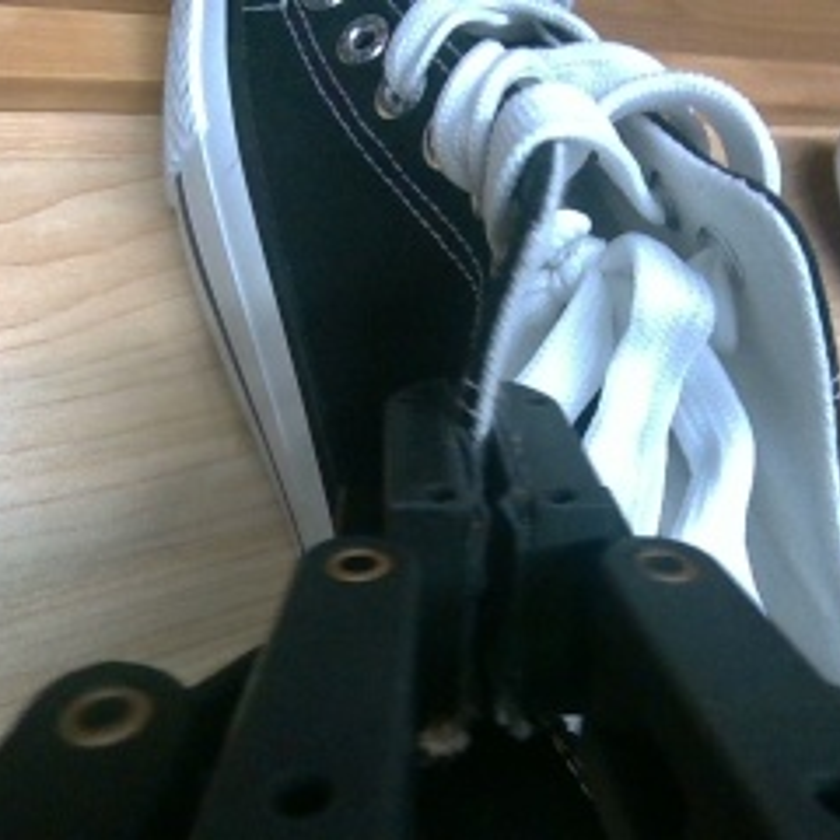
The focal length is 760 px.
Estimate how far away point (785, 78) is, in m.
0.26
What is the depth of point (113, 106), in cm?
16.9
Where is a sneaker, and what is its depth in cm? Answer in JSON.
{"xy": [393, 180], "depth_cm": 13.1}
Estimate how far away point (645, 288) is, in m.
0.12
